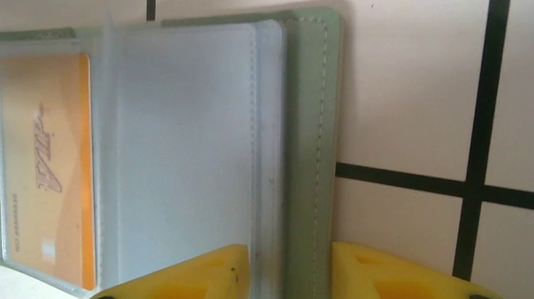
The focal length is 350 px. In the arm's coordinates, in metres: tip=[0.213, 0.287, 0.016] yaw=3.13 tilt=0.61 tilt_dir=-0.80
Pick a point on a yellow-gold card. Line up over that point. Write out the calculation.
Yellow-gold card: pixel (46, 88)
Spot straight below the gripper: (290, 261)
Gap right in the image ~ -0.102 m
Gap up in the image ~ 0.051 m
Image right, in the arm's axes = (cos(yaw), sin(yaw)) = (cos(3.13), sin(3.13)) = (-1.000, 0.012)
Image up, in the arm's axes = (-sin(yaw), cos(yaw)) = (-0.012, -1.000)
Move = gap right * image right + gap up * image up = -0.102 * (-1.000, 0.012) + 0.051 * (-0.012, -1.000) = (0.101, -0.052) m
New position = tip + move = (0.213, 0.287) + (0.101, -0.052) = (0.314, 0.235) m
Length of the move = sqrt(0.101**2 + (-0.052)**2) = 0.114 m
Already lined up (within 0.02 m)? 0.114 >= 0.02, so no
